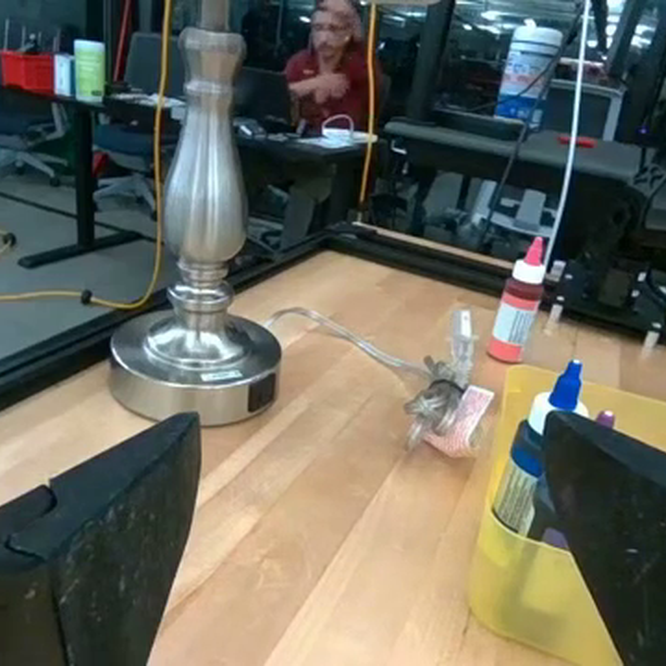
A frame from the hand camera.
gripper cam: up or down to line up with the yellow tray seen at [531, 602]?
down
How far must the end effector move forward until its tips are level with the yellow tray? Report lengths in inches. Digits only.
4.9
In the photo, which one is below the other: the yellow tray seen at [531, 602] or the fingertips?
the yellow tray seen at [531, 602]
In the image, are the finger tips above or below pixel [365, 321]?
below
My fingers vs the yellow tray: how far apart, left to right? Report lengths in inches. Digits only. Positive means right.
+3.5
